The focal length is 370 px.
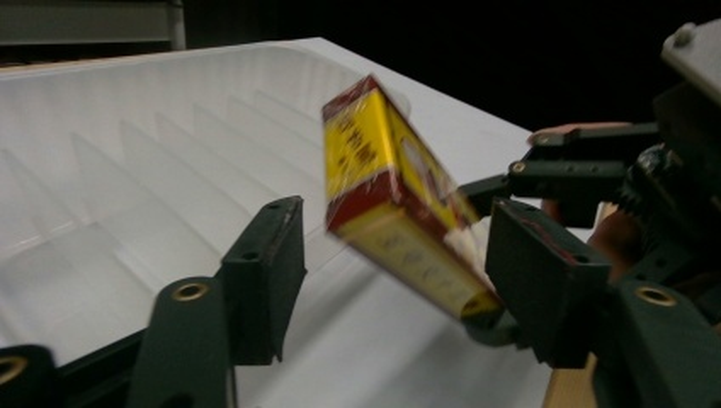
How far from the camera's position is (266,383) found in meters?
0.180

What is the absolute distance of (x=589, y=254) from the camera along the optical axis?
7.1 cm

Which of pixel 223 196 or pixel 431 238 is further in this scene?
pixel 223 196

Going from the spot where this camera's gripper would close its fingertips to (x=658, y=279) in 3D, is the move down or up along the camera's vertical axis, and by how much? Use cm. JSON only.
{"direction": "down", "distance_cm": 2.0}

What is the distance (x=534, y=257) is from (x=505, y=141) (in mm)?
424

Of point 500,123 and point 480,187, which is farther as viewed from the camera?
point 500,123

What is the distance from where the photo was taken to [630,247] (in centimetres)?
17.3

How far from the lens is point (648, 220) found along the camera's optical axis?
6.05 inches

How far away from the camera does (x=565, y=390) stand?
0.206 meters

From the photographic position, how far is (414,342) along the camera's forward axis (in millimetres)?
216

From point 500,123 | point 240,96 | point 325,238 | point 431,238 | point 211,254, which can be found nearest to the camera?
point 431,238

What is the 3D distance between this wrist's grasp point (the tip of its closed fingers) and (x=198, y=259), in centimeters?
10.1

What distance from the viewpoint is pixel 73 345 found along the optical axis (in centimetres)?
17.0

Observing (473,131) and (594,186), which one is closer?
(594,186)

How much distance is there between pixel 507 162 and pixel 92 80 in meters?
0.386

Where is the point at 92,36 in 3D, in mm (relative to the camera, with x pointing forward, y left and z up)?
(1502, 1101, 689)

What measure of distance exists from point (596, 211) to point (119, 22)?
1.937 m

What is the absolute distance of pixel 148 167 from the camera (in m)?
0.210

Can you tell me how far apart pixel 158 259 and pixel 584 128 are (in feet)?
0.746

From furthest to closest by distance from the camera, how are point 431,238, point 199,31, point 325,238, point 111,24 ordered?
point 199,31 > point 111,24 > point 325,238 > point 431,238

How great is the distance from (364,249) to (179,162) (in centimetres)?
13.2

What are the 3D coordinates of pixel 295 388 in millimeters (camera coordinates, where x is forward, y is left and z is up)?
(181, 32, -91)

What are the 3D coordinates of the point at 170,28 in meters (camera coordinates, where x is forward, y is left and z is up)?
(1.658, 0.860, 0.798)

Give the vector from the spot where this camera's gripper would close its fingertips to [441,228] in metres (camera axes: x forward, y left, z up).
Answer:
(0.002, -0.016, 0.000)

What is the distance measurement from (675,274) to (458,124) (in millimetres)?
367

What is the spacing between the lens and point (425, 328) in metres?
0.225

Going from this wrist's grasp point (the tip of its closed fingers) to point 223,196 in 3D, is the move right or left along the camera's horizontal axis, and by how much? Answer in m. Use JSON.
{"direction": "left", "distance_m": 0.078}
